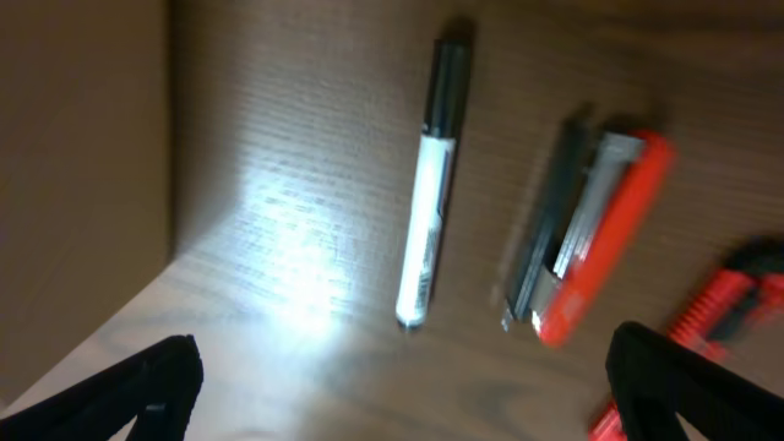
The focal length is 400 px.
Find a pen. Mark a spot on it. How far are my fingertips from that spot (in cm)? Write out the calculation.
Where the fingertips would meet: pixel (387, 364), depth ~ 9.5 cm
Pen: pixel (447, 93), depth ~ 16.0 cm
Ahead = object depth - fingertip depth = 16.0 - 9.5 = 6.5 cm
Right of the fingertips ~ 2.4 cm
Down from the fingertips ~ -8.5 cm
Distance = sqrt(ahead**2 + right**2 + down**2) = sqrt(6.5**2 + 2.4**2 + (-8.5)**2) = 11.0 cm
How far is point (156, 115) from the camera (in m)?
0.175
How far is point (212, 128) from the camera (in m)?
0.185
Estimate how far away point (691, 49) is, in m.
0.158
